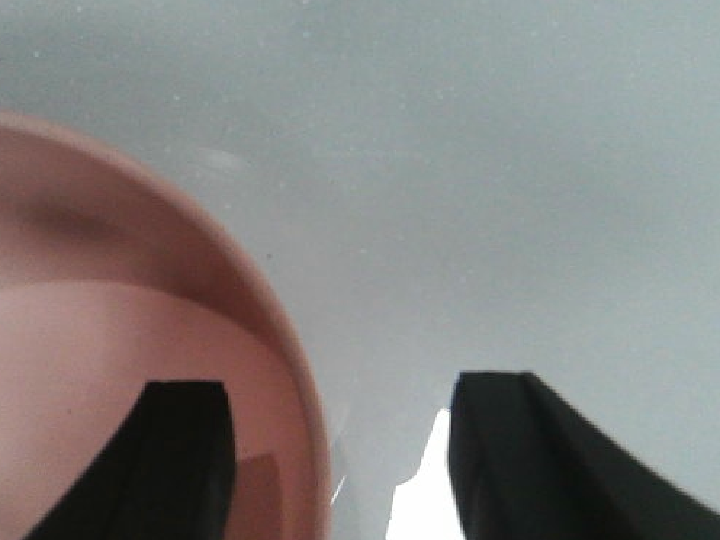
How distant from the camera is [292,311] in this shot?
0.181 m

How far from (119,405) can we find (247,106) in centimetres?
7.9

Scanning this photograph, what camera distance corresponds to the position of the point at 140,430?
95 mm

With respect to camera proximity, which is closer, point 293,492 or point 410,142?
point 293,492

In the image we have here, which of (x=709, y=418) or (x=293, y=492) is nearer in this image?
(x=293, y=492)

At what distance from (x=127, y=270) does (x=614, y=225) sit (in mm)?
118

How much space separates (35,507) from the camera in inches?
6.59

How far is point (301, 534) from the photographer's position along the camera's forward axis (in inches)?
5.91

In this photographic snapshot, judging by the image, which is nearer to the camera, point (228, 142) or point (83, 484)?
point (83, 484)

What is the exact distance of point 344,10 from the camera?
172mm

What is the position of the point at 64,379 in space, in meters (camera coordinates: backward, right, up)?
(-0.170, -0.071, -0.026)

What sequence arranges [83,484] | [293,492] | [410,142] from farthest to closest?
[410,142], [293,492], [83,484]

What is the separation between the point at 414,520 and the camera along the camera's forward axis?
187 mm

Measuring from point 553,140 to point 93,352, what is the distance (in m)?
0.122

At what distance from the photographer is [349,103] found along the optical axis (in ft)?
0.572

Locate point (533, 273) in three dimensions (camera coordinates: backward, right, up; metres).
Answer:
(-0.179, 0.043, -0.001)

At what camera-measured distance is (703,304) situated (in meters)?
0.179

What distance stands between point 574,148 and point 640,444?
75 millimetres

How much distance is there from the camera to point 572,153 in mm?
175

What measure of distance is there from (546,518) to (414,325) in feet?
0.341

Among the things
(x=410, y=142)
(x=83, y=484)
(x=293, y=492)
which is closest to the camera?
(x=83, y=484)

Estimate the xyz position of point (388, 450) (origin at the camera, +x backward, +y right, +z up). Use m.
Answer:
(-0.186, 0.007, -0.046)
